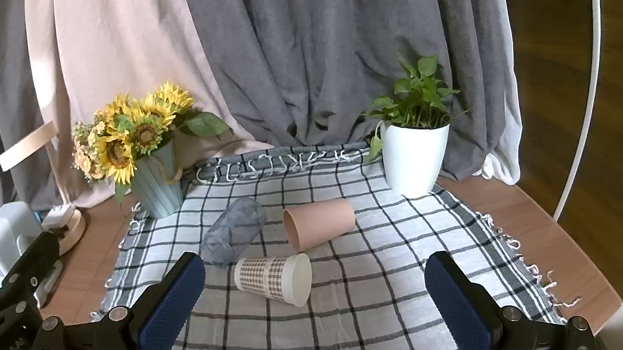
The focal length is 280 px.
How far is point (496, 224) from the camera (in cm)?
46.1
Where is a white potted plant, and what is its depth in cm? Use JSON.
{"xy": [415, 154], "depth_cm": 50.5}
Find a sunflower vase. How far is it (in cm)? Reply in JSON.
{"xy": [153, 177], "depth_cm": 51.1}
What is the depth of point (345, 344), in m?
0.307
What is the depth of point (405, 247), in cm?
44.4
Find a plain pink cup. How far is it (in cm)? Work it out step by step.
Pixel: (319, 222)
Edges: (285, 232), (354, 212)
Span in pixels = sqrt((354 - 285)^2 + (232 - 212)^2) = 72 px
True span ≈ 12.4 cm
Depth = focal length * true span / span in pixels = 280 * 12.4 / 72 = 48.2 cm
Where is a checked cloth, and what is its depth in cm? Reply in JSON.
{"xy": [356, 317], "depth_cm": 34.1}
